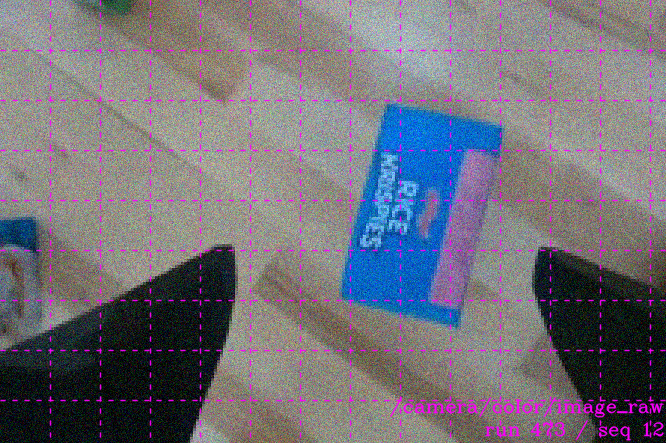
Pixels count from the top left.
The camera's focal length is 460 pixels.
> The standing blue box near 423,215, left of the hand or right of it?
Right
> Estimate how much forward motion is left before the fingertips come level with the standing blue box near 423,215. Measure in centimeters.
About 5 centimeters
